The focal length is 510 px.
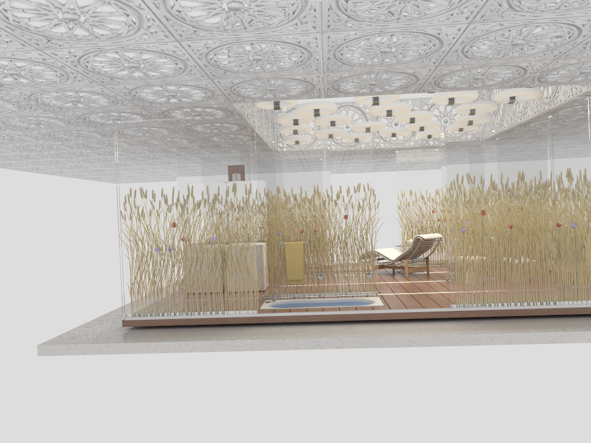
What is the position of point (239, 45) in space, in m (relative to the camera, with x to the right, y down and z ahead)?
(-0.49, -1.55, 4.49)

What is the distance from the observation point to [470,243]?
21.3 ft

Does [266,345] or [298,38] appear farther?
[266,345]

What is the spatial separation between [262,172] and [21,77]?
361 centimetres

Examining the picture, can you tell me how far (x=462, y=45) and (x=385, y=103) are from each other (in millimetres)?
3447

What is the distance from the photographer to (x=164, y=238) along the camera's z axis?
6741mm

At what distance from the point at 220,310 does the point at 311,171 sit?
101 inches

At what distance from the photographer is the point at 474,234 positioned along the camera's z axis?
21.3 feet

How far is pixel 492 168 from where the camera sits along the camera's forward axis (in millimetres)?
6472

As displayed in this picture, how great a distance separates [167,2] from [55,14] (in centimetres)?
85

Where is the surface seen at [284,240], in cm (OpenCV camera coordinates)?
(-17, 30, 790)

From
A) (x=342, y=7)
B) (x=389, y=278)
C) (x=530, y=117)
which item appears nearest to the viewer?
(x=342, y=7)

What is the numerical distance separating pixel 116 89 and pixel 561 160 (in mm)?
5457

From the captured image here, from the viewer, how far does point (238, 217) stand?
6674 mm

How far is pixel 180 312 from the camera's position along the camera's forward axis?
675cm

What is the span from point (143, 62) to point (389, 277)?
6416 millimetres

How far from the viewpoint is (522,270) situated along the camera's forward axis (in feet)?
21.2

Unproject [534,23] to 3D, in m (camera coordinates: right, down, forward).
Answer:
(1.99, -1.64, 4.26)

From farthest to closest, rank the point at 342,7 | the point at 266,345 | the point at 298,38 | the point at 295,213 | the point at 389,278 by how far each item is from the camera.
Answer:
the point at 389,278
the point at 295,213
the point at 266,345
the point at 298,38
the point at 342,7

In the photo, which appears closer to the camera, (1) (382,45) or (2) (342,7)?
(2) (342,7)

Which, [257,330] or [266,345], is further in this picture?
[257,330]

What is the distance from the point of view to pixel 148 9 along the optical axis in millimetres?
3645

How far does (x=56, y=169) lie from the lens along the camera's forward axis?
46.7 ft
